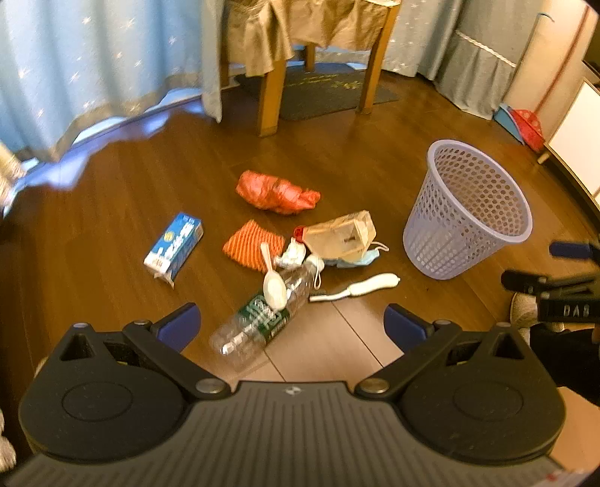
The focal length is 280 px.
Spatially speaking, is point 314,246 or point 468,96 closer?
point 314,246

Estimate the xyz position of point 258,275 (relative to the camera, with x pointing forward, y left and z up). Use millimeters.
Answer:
(487, 66, -65)

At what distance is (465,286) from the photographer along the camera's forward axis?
0.523m

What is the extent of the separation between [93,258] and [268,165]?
1.474 ft

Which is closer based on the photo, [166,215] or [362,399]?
[362,399]

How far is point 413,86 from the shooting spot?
109.0 centimetres

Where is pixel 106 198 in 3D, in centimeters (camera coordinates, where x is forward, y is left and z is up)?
(53.7, 44.4, 9.6)

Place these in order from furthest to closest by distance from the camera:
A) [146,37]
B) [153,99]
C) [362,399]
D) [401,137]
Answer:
1. [401,137]
2. [153,99]
3. [146,37]
4. [362,399]

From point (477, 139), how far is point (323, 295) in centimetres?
96.5

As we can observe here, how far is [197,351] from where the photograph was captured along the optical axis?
399 millimetres

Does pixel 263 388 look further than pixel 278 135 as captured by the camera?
No

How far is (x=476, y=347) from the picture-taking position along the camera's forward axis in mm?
75

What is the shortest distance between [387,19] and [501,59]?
0.779m

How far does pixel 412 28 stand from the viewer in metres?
0.901

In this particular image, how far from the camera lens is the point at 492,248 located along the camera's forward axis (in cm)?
37.1

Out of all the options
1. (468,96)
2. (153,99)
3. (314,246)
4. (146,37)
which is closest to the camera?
(314,246)

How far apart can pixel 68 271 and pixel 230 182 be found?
41.5cm

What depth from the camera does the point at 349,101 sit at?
0.875m

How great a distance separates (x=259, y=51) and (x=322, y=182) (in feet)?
1.067

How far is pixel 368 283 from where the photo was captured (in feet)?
1.604

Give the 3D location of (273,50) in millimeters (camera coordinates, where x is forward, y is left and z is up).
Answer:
(435, 41, 357)

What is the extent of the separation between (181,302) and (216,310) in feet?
0.213

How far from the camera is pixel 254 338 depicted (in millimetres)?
381
